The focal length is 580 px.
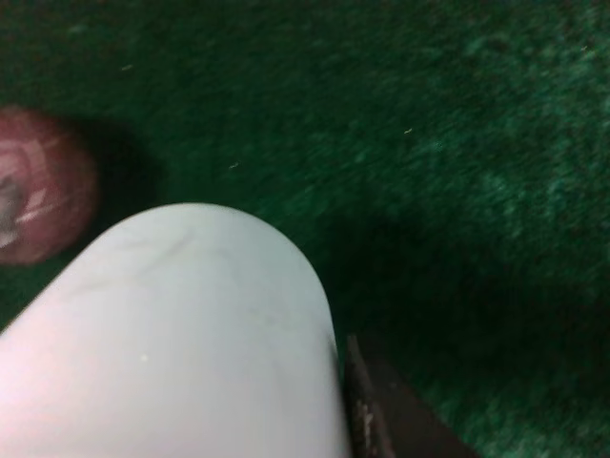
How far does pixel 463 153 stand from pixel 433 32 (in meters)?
0.055

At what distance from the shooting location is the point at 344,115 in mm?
260

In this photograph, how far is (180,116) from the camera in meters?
0.253

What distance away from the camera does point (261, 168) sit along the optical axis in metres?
0.258

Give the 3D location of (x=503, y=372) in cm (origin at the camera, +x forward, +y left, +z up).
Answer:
(27.6, -9.3, -6.8)

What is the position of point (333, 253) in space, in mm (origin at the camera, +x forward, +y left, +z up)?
(264, -12, -11)

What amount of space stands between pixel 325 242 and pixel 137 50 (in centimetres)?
11.6

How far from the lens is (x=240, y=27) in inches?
9.96

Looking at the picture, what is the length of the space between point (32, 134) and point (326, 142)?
0.119m

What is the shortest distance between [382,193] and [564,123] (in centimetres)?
9.1

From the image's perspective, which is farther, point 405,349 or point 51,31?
point 405,349

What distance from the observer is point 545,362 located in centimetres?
27.8

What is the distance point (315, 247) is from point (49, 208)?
112mm

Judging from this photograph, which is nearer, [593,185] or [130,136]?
[130,136]

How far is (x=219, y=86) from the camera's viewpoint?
0.833ft

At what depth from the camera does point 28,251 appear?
21.1cm

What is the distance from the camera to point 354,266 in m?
0.266

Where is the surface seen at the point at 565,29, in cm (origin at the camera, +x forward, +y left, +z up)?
(26.7, -11.8, 9.1)

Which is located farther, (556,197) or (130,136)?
(556,197)

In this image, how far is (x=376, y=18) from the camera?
0.258 m

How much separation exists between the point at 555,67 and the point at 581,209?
0.067 meters
